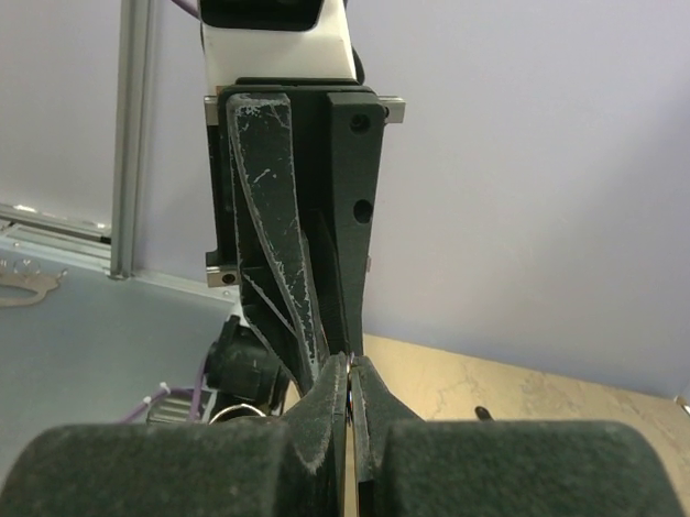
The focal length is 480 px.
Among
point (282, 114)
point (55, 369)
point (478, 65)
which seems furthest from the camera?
point (478, 65)

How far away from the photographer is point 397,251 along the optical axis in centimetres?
78.8

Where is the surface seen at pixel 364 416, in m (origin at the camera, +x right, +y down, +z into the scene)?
(0.004, 0.030, 0.092)

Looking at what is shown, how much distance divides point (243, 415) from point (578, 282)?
0.594m

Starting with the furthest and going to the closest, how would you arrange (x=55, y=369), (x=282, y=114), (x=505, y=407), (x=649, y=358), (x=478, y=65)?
(x=649, y=358) → (x=505, y=407) → (x=478, y=65) → (x=55, y=369) → (x=282, y=114)

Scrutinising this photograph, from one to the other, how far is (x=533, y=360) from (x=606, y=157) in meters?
0.379

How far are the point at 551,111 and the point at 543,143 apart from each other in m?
0.047

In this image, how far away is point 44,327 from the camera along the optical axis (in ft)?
2.105

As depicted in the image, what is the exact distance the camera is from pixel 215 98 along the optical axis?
181 mm

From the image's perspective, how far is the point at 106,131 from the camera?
83.0 centimetres

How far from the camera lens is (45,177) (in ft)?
2.945

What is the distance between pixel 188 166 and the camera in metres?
0.742

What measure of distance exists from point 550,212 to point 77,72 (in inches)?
31.75

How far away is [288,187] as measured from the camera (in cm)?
17.5

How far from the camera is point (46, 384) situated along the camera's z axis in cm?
55.9

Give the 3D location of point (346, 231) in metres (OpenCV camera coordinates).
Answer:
(0.001, -0.010, 0.183)

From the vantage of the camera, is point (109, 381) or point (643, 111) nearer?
point (109, 381)

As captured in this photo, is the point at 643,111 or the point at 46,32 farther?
the point at 46,32

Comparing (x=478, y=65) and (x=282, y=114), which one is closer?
(x=282, y=114)

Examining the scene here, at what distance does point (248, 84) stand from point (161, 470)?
6.84 inches

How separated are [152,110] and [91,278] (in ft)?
0.926

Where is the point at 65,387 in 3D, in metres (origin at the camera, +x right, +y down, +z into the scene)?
(-0.329, 0.152, 0.563)

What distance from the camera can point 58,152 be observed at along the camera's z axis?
869 millimetres
